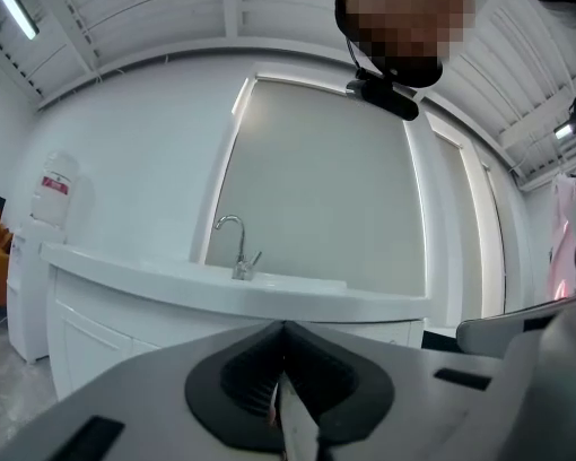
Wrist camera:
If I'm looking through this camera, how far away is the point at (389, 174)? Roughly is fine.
121 cm.

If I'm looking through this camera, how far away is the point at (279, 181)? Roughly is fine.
106 cm.

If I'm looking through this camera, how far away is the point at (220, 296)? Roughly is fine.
25 cm.

